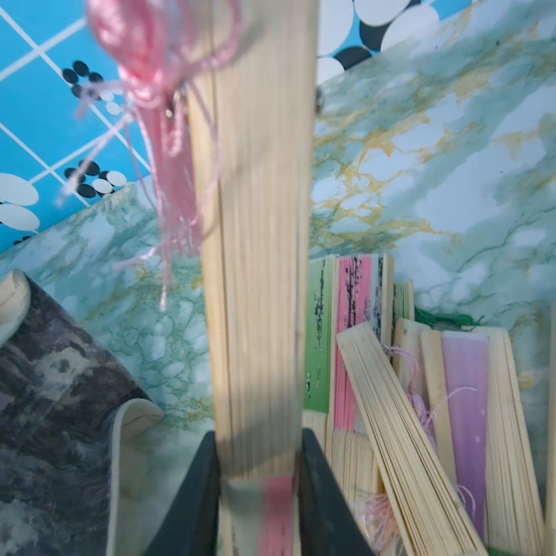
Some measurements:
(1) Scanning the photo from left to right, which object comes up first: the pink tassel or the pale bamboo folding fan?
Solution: the pink tassel
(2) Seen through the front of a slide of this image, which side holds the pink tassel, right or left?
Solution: left
